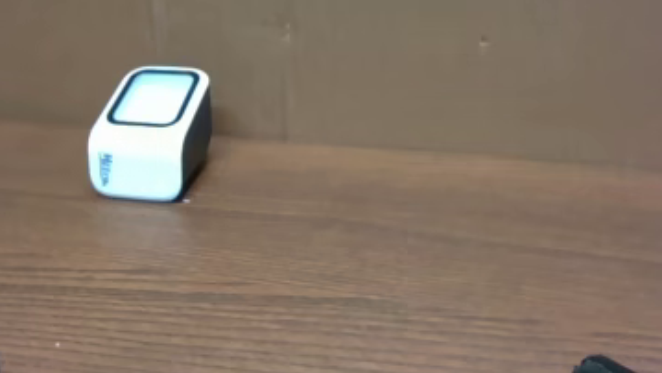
- what is the distance from camera to the surface at <93, 185> minus the distance to the surface at <227, 362>
- roughly 19.8 cm
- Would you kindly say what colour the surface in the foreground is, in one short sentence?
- The surface is brown.
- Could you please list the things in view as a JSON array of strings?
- ["device with a panel on top", "wood-grain surface", "plain upright backdrop", "dark object at the bottom right edge"]
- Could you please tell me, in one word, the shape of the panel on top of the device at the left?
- Rectangular
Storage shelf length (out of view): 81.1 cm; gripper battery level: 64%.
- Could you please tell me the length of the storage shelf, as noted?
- 81.1 cm
